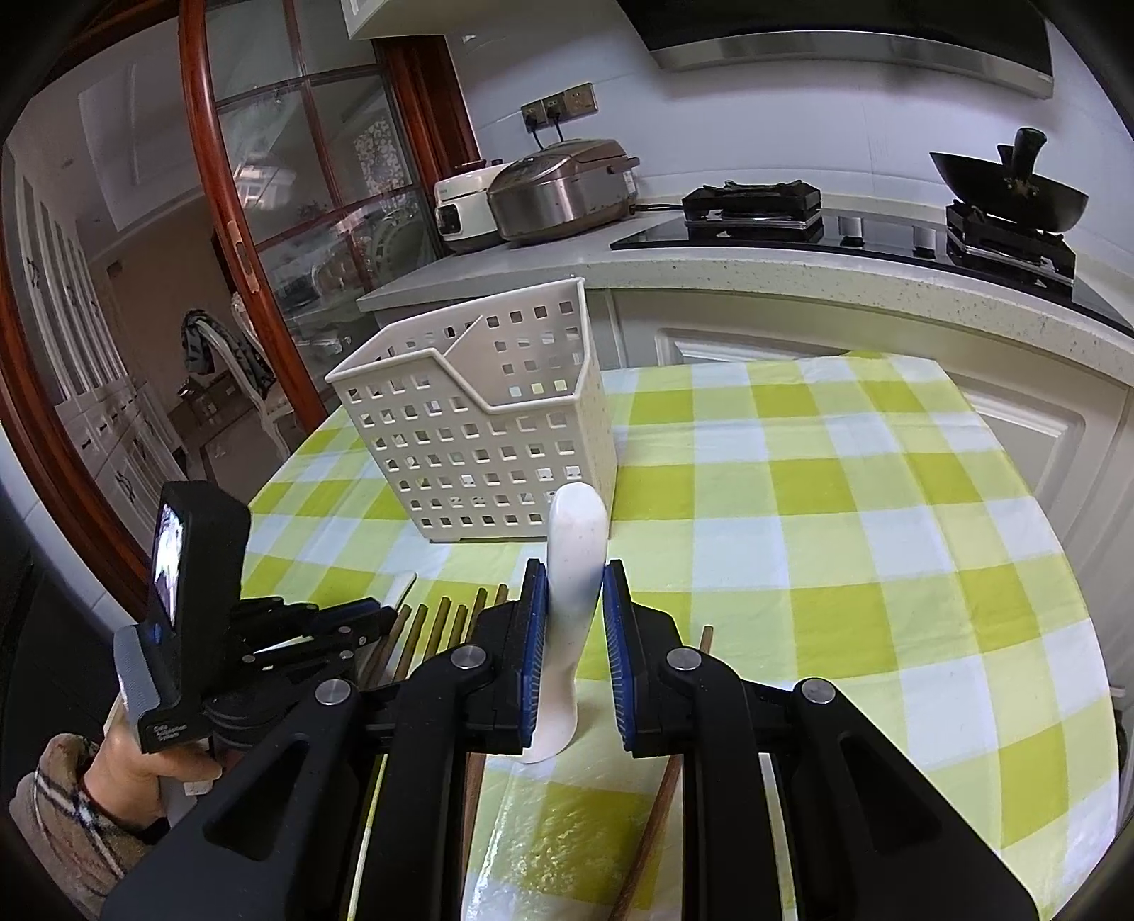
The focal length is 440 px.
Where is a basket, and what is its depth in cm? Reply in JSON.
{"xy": [478, 404], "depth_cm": 22.5}
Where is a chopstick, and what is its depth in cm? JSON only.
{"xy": [663, 800], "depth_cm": 14.6}
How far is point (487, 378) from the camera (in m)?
0.28
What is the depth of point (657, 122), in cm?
81.5
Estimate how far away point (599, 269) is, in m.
0.54
